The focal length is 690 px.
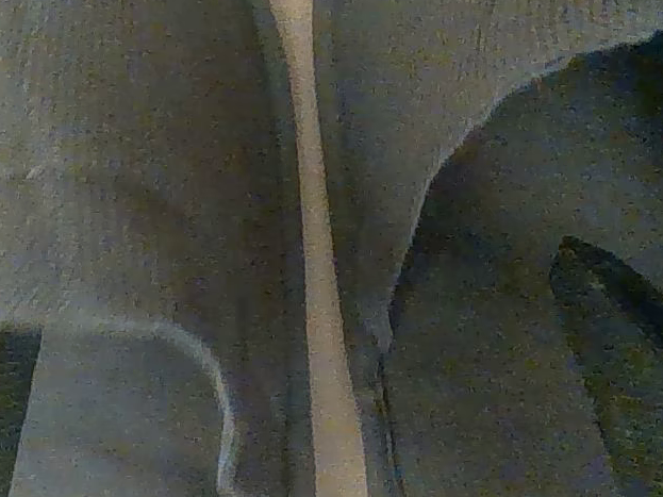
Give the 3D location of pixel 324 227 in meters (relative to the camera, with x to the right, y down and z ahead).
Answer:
(-0.002, -0.005, 0.166)

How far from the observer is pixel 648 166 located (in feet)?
0.520

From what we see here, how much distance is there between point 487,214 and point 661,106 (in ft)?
0.141

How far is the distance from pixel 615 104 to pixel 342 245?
68 millimetres

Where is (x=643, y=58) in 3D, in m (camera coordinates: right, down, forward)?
(0.067, -0.041, 0.159)

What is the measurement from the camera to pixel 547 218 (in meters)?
0.159

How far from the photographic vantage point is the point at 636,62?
0.523ft

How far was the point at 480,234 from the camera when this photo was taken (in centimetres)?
15.9

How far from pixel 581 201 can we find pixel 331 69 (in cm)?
6.4

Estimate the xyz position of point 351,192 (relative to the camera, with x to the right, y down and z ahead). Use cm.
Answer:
(0.4, -1.2, 15.5)

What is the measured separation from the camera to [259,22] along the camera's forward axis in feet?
0.554

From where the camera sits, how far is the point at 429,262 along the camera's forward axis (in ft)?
0.522

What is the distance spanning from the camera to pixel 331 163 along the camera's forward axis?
0.163 meters

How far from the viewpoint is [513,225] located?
6.27 inches

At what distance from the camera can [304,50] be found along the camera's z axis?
0.557 feet

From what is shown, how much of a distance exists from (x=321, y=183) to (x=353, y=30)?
0.116 ft
